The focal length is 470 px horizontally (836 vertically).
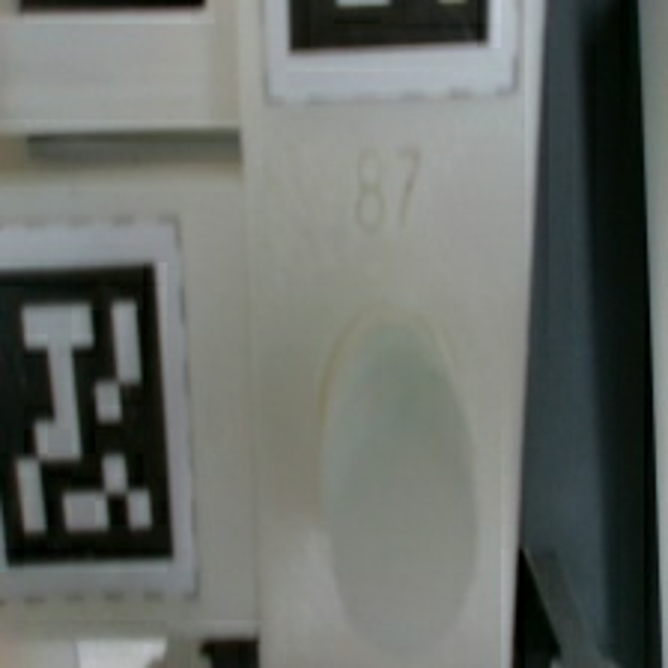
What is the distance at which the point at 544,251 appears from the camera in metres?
0.152

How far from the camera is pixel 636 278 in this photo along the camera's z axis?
0.153 metres

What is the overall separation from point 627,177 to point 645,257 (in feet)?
0.054

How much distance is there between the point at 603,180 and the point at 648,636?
3.81 inches

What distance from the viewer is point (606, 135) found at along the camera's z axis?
147 mm

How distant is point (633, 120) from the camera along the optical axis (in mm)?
147

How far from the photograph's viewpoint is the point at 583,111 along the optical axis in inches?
5.76

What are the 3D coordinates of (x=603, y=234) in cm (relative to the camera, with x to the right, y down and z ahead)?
(8.5, -1.7, 15.2)

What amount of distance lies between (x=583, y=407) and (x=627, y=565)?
0.128 feet

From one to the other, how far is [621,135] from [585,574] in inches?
3.37

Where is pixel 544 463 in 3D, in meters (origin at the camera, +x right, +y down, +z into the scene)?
(0.071, 0.026, 0.162)

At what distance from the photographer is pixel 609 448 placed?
16.2 cm

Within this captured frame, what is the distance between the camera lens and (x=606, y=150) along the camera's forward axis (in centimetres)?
14.8

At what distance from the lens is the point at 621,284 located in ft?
0.505

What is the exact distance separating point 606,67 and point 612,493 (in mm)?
81

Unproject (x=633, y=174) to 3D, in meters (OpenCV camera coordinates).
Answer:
(0.093, -0.027, 0.149)

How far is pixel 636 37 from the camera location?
0.143 metres
